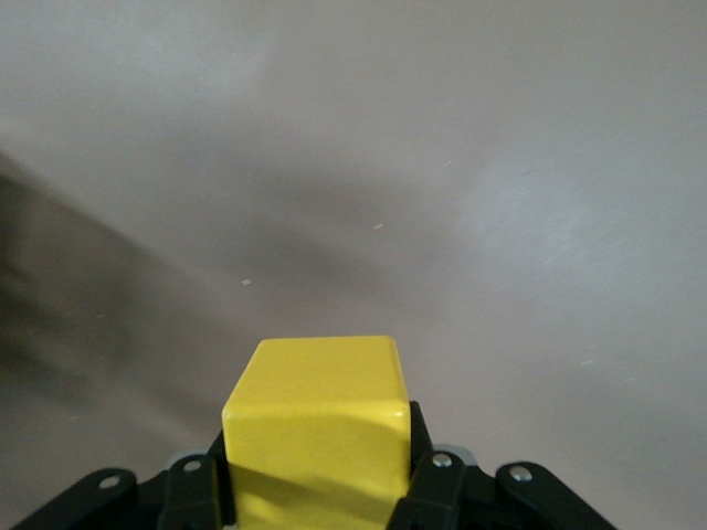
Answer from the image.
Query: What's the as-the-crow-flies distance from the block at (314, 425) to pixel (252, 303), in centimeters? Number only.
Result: 29.8
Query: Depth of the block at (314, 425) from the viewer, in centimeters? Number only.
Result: 11.7
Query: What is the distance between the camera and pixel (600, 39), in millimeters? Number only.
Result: 324
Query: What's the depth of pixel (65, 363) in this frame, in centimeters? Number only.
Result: 44.5
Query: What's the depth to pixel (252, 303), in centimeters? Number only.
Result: 40.3
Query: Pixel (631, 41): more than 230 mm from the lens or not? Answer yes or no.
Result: yes
